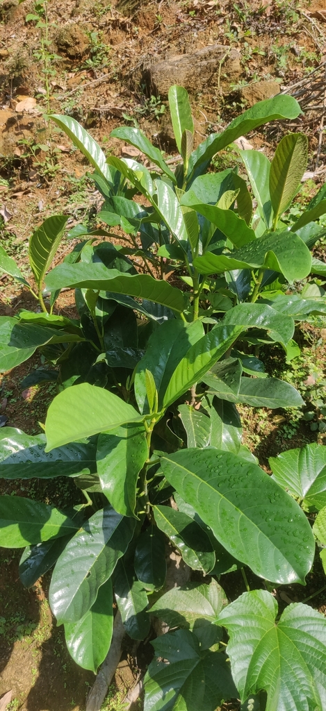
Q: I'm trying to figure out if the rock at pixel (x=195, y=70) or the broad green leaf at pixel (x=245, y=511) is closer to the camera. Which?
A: The broad green leaf.
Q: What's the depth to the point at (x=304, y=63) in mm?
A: 1480 mm.
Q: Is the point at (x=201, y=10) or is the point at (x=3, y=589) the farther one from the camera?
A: The point at (x=201, y=10).
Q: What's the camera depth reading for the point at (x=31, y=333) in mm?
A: 698 mm.
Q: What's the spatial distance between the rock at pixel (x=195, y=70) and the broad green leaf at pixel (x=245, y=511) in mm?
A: 1448 mm.
